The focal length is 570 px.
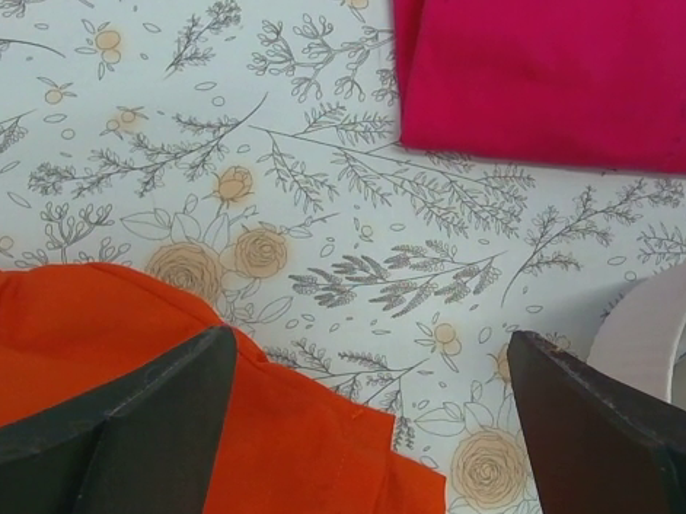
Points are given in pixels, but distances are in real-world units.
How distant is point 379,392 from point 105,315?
132 millimetres

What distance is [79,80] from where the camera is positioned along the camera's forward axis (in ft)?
1.02

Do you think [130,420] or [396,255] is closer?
[130,420]

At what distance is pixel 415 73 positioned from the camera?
0.30 m

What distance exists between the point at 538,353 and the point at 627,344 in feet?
0.43

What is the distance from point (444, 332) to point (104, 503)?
0.23 meters

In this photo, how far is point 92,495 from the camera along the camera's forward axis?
7.9cm

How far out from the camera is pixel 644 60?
12.21 inches

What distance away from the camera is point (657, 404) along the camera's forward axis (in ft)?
0.30

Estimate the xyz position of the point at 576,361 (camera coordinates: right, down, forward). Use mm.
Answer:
(49, 22, 116)

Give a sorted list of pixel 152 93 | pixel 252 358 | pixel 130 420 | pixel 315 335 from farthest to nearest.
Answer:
1. pixel 152 93
2. pixel 315 335
3. pixel 252 358
4. pixel 130 420

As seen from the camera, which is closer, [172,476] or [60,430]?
[60,430]

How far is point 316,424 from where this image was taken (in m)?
0.26

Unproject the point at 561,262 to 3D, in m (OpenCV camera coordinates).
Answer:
(0.119, 0.003, 0.303)

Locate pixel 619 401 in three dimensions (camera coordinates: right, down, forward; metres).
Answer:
(0.046, 0.024, 0.092)

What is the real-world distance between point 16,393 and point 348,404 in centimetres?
14.1

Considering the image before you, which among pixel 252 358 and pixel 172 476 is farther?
pixel 252 358

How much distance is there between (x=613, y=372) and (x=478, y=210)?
0.11 meters

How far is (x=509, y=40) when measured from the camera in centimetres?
30.5

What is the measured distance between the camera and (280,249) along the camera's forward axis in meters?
0.30

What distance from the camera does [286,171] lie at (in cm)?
30.7

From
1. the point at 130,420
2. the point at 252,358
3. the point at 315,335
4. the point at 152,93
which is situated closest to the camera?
the point at 130,420
